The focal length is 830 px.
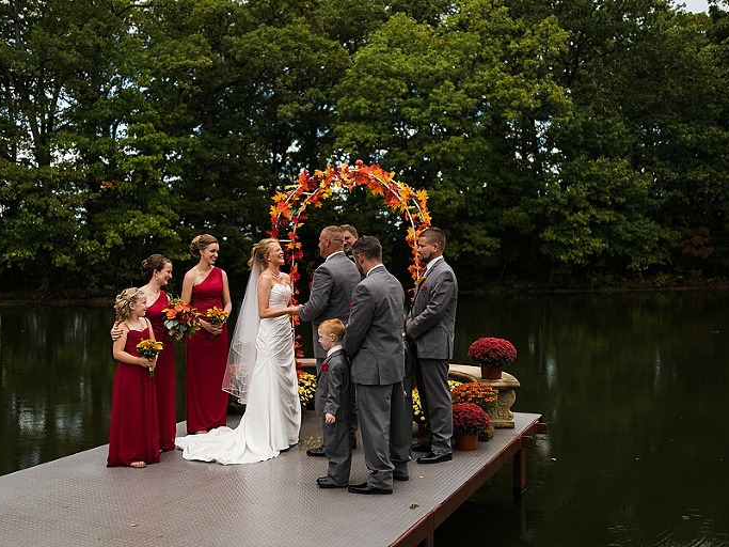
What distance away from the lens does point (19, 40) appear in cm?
3012

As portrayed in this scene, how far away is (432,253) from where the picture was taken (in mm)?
7286

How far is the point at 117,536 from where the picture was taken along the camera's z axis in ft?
17.5

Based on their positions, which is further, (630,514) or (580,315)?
(580,315)

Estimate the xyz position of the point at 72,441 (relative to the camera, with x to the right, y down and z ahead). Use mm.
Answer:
(-3538, 2034, 10038)

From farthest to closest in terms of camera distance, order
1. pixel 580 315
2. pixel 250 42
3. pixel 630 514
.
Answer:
pixel 250 42 → pixel 580 315 → pixel 630 514

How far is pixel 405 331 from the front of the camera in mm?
7547

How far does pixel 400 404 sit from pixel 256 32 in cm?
2755

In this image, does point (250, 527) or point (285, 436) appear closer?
point (250, 527)

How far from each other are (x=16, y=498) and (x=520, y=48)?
32.1 meters

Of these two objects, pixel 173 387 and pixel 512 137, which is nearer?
pixel 173 387

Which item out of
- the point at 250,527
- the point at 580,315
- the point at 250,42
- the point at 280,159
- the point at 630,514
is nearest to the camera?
the point at 250,527

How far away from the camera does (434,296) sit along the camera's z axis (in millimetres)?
7235

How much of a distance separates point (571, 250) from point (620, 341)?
17093 mm

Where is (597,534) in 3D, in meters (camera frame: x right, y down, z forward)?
(1.95, 2.18, 7.03)

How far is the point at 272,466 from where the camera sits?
23.9 feet

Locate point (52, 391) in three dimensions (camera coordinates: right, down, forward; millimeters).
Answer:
(-5036, 1906, 13401)

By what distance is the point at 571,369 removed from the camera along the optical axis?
50.9 feet

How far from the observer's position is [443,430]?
290 inches

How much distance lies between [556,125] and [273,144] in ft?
41.0

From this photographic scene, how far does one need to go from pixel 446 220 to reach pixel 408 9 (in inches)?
396

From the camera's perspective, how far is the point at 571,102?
1371 inches

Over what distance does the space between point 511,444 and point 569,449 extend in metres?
2.15
